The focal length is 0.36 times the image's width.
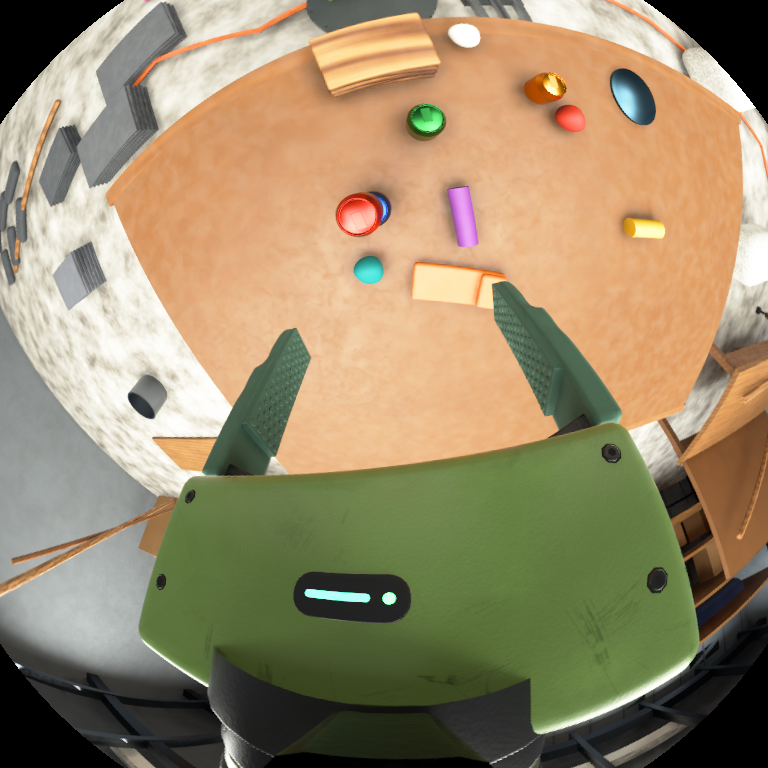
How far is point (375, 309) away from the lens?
0.581m

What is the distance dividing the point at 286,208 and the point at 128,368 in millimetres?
2603

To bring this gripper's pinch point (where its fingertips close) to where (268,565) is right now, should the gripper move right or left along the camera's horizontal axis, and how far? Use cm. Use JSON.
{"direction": "left", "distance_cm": 2.6}

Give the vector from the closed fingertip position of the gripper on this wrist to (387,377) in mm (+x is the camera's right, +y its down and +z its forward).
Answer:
(3, 16, 562)

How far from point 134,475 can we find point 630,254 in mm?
6455

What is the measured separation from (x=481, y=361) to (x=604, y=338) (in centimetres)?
37.0

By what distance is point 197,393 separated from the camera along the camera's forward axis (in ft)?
6.523

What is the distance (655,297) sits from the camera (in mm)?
479

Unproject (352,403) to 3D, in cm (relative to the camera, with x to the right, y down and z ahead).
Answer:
(-8.7, 5.4, 77.0)

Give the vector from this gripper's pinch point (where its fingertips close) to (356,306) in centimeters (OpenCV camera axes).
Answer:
(-6.4, -13.2, 43.5)

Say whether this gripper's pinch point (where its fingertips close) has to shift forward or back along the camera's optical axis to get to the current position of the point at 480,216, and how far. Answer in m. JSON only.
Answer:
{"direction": "forward", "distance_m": 0.294}

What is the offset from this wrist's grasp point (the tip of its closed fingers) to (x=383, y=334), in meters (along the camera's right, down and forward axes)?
(-0.006, -0.079, 0.479)

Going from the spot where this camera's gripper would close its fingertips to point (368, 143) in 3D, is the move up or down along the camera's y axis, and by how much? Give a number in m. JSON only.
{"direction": "up", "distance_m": 0.383}

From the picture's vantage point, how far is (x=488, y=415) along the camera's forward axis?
78.7 centimetres

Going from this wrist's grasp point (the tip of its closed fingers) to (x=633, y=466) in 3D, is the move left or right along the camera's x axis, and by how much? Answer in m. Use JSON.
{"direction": "right", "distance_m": 0.038}

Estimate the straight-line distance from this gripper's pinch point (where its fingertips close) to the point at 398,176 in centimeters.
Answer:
42.0

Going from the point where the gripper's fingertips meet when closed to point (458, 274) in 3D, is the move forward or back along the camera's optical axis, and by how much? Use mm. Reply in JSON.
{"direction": "forward", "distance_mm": 361}

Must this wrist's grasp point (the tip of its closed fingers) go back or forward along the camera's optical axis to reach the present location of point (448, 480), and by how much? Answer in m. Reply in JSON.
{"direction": "back", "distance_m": 0.098}

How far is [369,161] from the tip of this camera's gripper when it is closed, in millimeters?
429

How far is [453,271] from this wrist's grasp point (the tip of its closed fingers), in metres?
0.423
